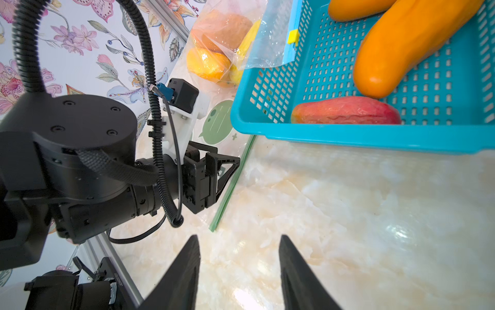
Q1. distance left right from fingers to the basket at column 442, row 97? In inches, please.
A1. 8.9in to the right

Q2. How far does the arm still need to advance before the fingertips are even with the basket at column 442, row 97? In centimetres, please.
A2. 13.8cm

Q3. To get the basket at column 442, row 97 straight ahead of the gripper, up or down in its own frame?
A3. up

